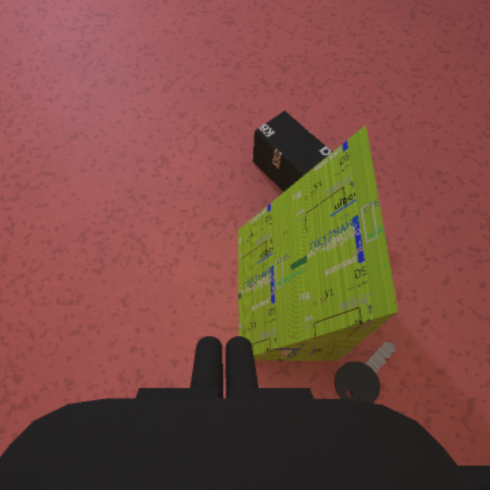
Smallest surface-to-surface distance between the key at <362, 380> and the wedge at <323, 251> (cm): 0.4
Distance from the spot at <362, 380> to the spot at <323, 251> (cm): 9.7
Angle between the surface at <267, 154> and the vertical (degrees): 0
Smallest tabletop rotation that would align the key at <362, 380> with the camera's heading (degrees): 27
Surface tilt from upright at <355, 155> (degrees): 29
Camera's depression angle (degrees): 65
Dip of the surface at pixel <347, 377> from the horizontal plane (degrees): 0
